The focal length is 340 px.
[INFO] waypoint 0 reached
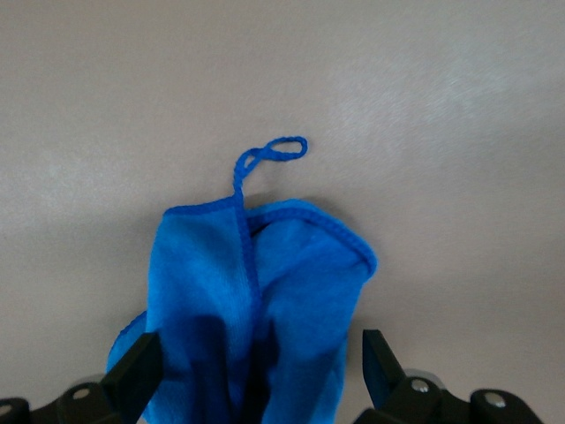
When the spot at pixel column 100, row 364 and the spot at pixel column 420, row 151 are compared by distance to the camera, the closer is the spot at pixel column 420, row 151.
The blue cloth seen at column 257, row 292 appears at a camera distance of 14.4 centimetres.
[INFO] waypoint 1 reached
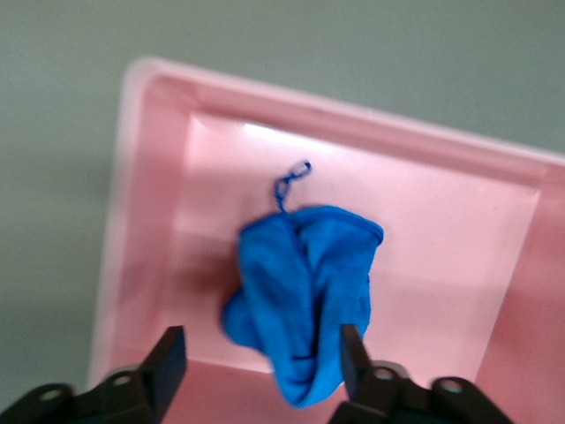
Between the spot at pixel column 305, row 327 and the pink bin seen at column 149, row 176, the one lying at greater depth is the spot at pixel column 305, row 327.
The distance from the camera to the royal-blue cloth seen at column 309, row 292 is 25.4 centimetres.
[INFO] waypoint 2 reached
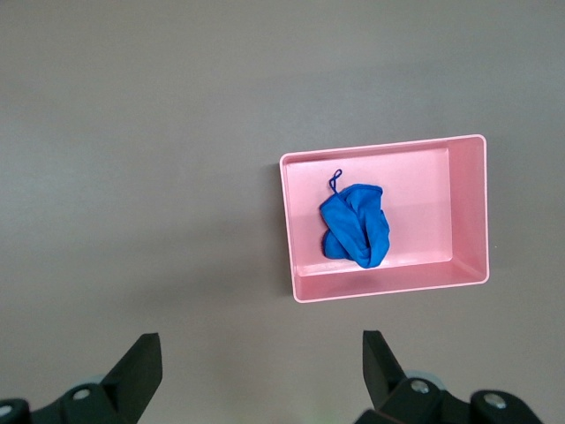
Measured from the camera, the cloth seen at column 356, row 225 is 59.1 centimetres away.
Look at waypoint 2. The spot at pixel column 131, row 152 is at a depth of 61.3 centimetres.
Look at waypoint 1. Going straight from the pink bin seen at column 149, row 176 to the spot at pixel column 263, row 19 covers 14.5 centimetres.
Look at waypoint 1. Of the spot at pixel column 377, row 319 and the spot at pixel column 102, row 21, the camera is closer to the spot at pixel column 102, row 21.
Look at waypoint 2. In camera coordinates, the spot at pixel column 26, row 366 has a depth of 67.0 centimetres.
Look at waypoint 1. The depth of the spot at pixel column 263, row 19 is 25.3 centimetres.
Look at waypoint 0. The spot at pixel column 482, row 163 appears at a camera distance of 16.3 centimetres.
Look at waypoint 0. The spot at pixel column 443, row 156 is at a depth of 16.3 centimetres.
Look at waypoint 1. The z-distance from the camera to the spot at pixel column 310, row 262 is 26.0 centimetres.
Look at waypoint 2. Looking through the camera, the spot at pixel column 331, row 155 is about 61.4 centimetres away.
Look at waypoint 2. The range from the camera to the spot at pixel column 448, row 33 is 58.6 centimetres.
